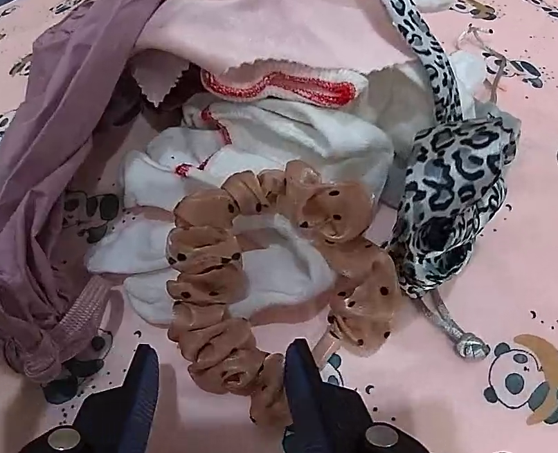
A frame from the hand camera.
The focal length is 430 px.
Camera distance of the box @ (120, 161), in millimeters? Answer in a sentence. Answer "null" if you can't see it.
null
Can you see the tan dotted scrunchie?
Yep.
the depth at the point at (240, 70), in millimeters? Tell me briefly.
Depth: 126 millimetres.
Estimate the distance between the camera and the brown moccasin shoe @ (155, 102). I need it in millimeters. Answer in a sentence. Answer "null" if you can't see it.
null
